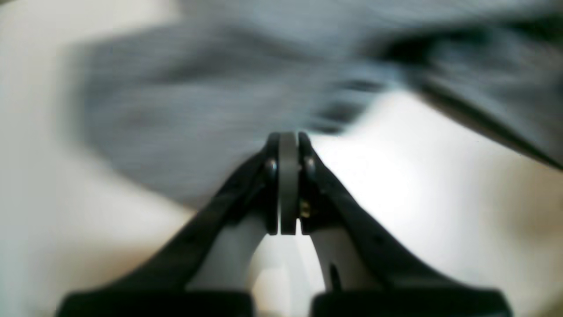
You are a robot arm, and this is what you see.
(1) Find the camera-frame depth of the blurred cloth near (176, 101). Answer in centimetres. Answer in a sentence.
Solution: The camera sees the blurred cloth near (176, 101) at a depth of 18.1 cm.
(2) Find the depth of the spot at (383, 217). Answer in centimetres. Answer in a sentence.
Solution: The camera sees the spot at (383, 217) at a depth of 15.3 cm.
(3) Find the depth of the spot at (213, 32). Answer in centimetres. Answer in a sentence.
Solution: The camera sees the spot at (213, 32) at a depth of 19.2 cm.
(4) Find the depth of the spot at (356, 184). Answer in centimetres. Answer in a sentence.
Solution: The camera sees the spot at (356, 184) at a depth of 16.0 cm.
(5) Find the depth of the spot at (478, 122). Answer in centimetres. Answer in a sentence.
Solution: The camera sees the spot at (478, 122) at a depth of 16.3 cm.
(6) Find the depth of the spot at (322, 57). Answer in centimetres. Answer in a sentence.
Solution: The camera sees the spot at (322, 57) at a depth of 17.8 cm.
